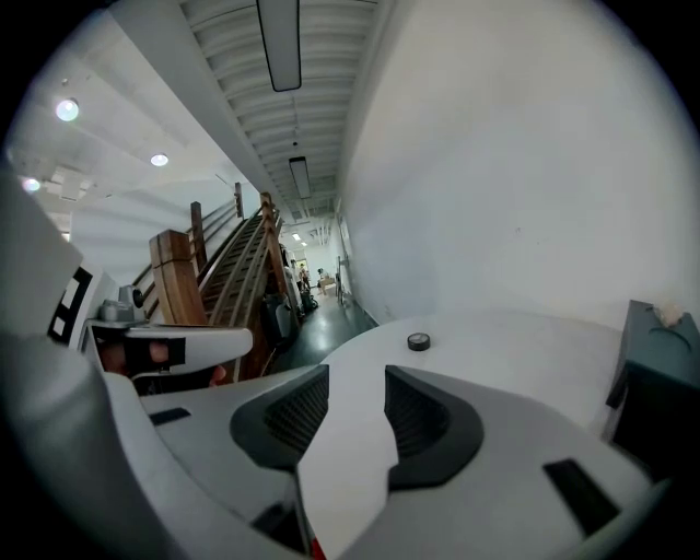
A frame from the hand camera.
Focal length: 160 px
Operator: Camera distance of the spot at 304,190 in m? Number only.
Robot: 2.40
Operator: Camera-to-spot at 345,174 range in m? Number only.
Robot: 2.10
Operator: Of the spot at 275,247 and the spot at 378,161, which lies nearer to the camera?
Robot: spot at 378,161
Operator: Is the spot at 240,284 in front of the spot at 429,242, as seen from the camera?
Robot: No.
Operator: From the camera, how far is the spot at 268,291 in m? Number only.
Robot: 2.47
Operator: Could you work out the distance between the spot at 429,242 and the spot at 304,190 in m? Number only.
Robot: 2.39
